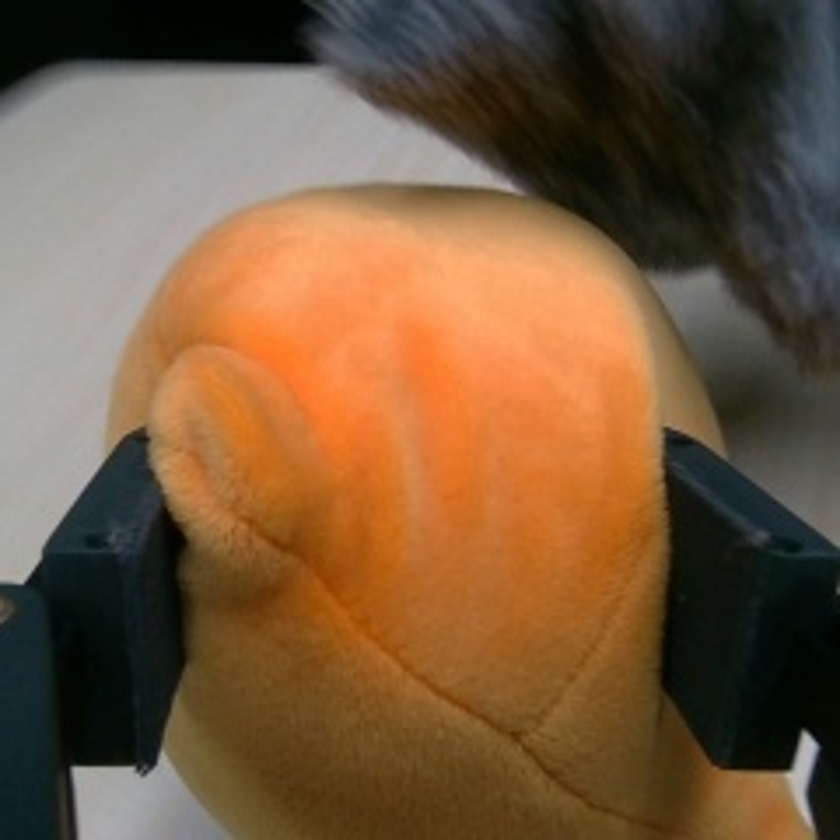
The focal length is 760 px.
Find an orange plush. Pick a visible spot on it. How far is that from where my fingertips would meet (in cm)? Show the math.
Where the fingertips would meet: pixel (401, 470), depth: about 11.4 cm
Orange plush: pixel (404, 383), depth: about 7.8 cm
Ahead = object depth - fingertip depth = 7.8 - 11.4 = -3.6 cm
Right of the fingertips: about -0.3 cm
Down from the fingertips: about -1.1 cm
Distance = sqrt(ahead^2 + right^2 + down^2) = sqrt((-3.6)^2 + (-0.3)^2 + (-1.1)^2) = 3.8 cm
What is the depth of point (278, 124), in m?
0.444
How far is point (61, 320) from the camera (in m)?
0.338
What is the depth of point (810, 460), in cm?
21.7
